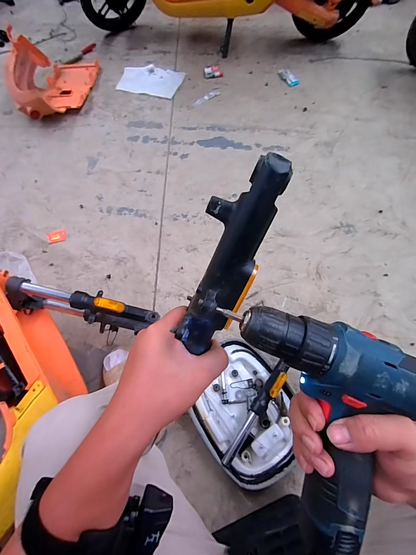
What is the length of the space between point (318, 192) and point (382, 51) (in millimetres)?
1009

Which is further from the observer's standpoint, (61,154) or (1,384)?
(61,154)

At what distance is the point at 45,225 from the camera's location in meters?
1.025

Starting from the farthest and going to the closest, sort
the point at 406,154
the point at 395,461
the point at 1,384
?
the point at 406,154 > the point at 1,384 > the point at 395,461

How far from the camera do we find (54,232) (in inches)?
39.70

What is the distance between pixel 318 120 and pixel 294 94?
0.197 meters

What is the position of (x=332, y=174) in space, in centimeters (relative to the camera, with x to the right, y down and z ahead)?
(51.0, -42.3, 108.8)

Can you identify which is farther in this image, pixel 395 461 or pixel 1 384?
pixel 1 384

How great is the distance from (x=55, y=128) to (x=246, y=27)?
1.164 metres

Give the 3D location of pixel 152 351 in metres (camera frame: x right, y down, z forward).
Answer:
(-0.051, 0.068, 0.243)

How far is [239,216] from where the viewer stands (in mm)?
220

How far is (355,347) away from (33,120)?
1.640 meters

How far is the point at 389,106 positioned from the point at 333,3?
51.3 centimetres

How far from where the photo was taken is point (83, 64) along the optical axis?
140.0cm

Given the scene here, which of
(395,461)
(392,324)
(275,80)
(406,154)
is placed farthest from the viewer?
(275,80)

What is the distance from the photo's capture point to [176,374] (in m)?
0.235

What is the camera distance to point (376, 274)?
3.045 ft

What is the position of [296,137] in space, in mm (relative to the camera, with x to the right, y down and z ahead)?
(388, -615, 1165)

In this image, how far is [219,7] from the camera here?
49.34 inches

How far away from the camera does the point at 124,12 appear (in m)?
1.493

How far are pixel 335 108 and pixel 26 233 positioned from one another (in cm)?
145.7

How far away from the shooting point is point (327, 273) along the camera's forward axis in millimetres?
938

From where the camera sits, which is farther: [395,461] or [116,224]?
[116,224]
